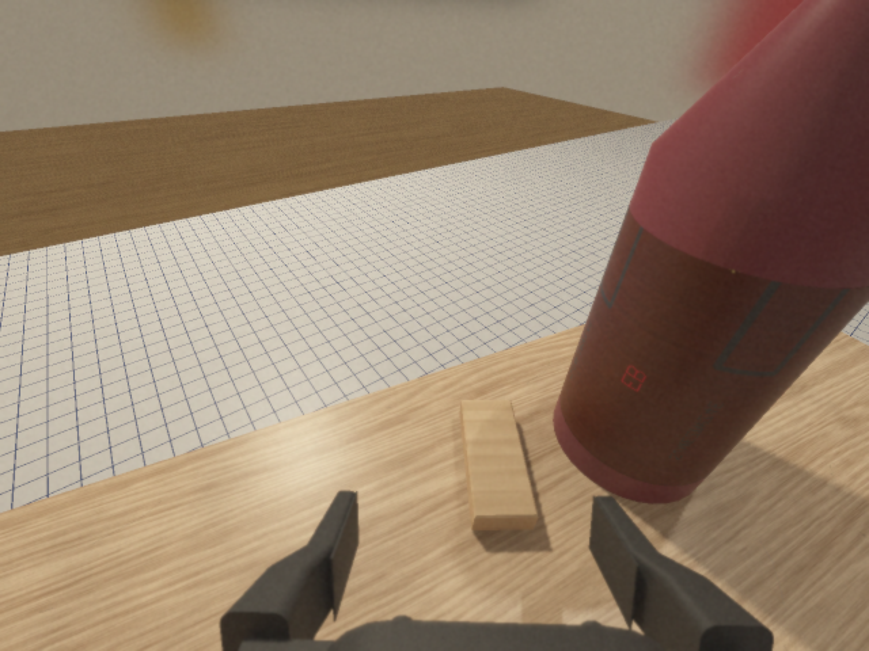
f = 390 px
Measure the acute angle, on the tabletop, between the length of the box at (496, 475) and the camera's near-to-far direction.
4 deg

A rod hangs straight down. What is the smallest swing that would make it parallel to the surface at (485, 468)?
90 deg

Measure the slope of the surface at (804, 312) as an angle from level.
90 deg

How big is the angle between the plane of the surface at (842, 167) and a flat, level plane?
59 deg

